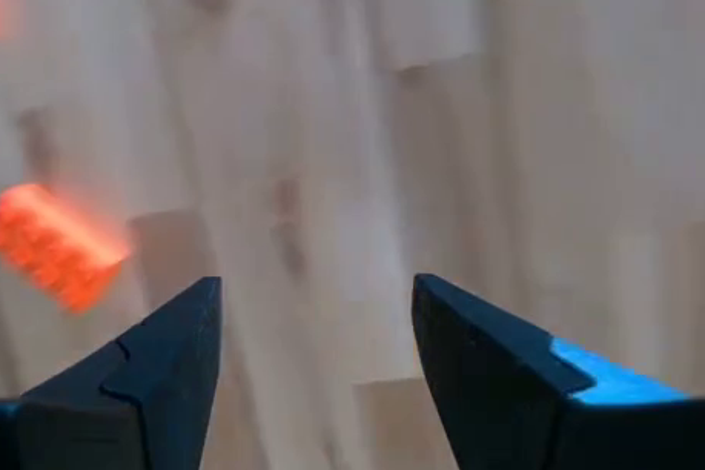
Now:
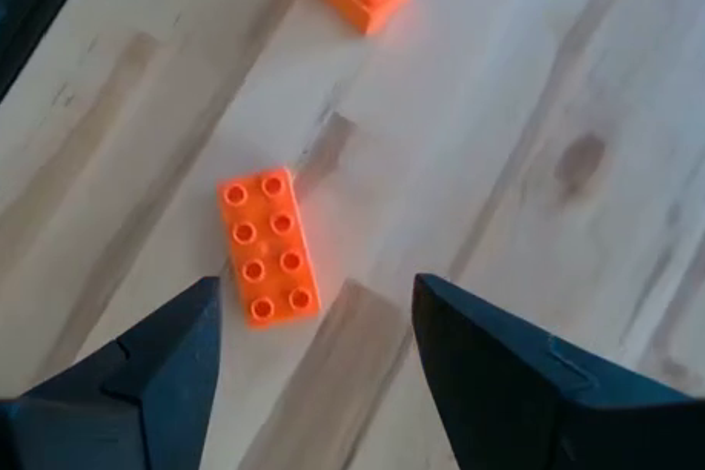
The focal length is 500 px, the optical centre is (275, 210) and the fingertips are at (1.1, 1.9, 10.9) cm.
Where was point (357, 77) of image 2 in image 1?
[8, 73]
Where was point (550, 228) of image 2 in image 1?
[220, 57]
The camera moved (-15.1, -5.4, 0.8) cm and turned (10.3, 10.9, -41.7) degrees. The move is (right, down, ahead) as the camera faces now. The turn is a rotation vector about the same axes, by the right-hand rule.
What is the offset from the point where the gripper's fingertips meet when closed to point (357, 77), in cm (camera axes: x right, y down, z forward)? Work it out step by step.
Same point in image 1: (8, 73)
Lens distortion: small
Corrected for the turn = (8, 73) rotated by (-10.3, -10.9, 41.7) degrees = (44, -29)
Shift in x = 44 - 357 = -313 px
Pixels from centre = 44 - 275 = -231 px
Depth = (focal length * move right - pixels from centre * move ahead) / shift = (500 * (-15.1) - (-231) * 0.8) / (-313) = (-7550 - (-184.8)) / (-313) = -7365.2 / (-313) = 23.5 cm
Right of the camera = (x - centre x) * depth / focal length = (357 - 275) * 23.5 / 500 = 3.9 cm
Down from the camera = (y - centre y) * depth / focal length = (77 - 210) * 23.5 / 500 = -6.3 cm
Offset = (right, down, depth) - fingertips = (3.9, -6.3, 23.5) - (1.1, 1.9, 10.9) = (2.8, -8.2, 12.6) cm
Would the fingertips close on that exact spot? no
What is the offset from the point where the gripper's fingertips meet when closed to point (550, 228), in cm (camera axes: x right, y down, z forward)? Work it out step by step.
Same point in image 1: (220, 57)
Lens distortion: small
Corrected for the turn = (220, 57) rotated by (-10.3, -10.9, 41.7) degrees = (217, 112)
Shift in x = 217 - 550 = -333 px
Pixels from centre = 217 - 275 = -58 px
Depth = (focal length * move right - pixels from centre * move ahead) / shift = (500 * (-15.1) - (-58) * 0.8) / (-333) = (-7550 - (-46.4)) / (-333) = -7503.6 / (-333) = 22.5 cm
Right of the camera = (x - centre x) * depth / focal length = (550 - 275) * 22.5 / 500 = 12.4 cm
Down from the camera = (y - centre y) * depth / focal length = (228 - 210) * 22.5 / 500 = 0.8 cm
Offset = (right, down, depth) - fingertips = (12.4, 0.8, 22.5) - (1.1, 1.9, 10.9) = (11.3, -1.1, 11.6) cm
Would the fingertips close on that exact spot? no
